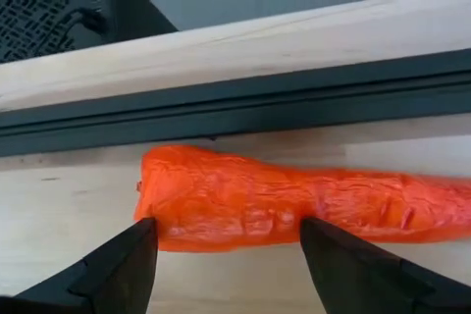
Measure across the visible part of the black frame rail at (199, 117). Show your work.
Physical size: about 1.9 cm
Edge pixels: (196, 86), (201, 136)
Size in pixels = sqrt((201 - 196)^2 + (136 - 86)^2) = 50 px
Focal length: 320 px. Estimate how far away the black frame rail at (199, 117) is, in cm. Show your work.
Depth = focal length * physical size / size in pixels = 320 * 1.9 / 50 = 12.2 cm
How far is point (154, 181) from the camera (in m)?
0.115
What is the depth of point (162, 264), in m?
0.148
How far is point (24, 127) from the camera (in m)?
0.135
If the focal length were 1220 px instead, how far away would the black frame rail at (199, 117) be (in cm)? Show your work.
Depth = focal length * physical size / size in pixels = 1220 * 1.9 / 50 = 46.4 cm
